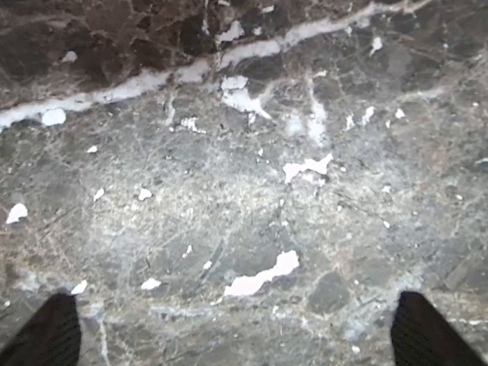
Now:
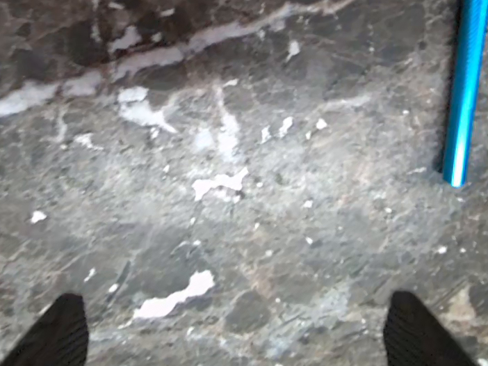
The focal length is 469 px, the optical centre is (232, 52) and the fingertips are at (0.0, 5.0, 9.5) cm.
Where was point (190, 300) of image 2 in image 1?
[276, 280]
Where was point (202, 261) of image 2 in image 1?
[289, 242]
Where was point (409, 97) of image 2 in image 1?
[479, 90]
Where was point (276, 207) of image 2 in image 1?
[357, 191]
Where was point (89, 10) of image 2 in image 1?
[201, 5]
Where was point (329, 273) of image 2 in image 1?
[404, 256]
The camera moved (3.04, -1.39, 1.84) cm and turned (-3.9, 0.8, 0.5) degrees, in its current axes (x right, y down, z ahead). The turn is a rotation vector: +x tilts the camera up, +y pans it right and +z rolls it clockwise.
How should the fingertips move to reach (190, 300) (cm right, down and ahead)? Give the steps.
In image 1: (276, 280)
Lens distortion: small
Corrected for the turn = (276, 280) rotated by (3.9, -0.8, -0.5) degrees = (270, 241)
Parallax in x = 270 - 190 = 80 px
Pixels from centre = 270 - 232 = 38 px
Depth = (focal length * move right - pixels from centre * move ahead) / parallax = (469 * 3.04 - 38 * 1.84) / 80 = (1425.76 - 69.92) / 80 = 1355.84 / 80 = 16.9 cm
Right of the camera ~ -1.5 cm
Down from the camera ~ 8.4 cm
From the fingertips = (right, down, depth) - fingertips = (-1.5, 8.4, 16.9) - (0.0, 5.0, 9.5) = (-1.5, 3.4, 7.4) cm
Is that point where the fingertips would close? no
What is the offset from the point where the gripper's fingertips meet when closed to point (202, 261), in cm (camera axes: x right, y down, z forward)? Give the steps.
In image 1: (289, 242)
Lens distortion: small
Corrected for the turn = (289, 242) rotated by (3.9, -0.8, -0.5) degrees = (283, 205)
Parallax in x = 283 - 202 = 81 px
Pixels from centre = 283 - 232 = 51 px
Depth = (focal length * move right - pixels from centre * move ahead) / parallax = (469 * 3.04 - 51 * 1.84) / 81 = (1425.76 - 93.84) / 81 = 1331.92 / 81 = 16.4 cm
Right of the camera ~ -1.0 cm
Down from the camera ~ 6.9 cm
From the fingertips = (right, down, depth) - fingertips = (-1.0, 6.9, 16.4) - (0.0, 5.0, 9.5) = (-1.0, 1.9, 6.9) cm
Is that point where the fingertips would close? no
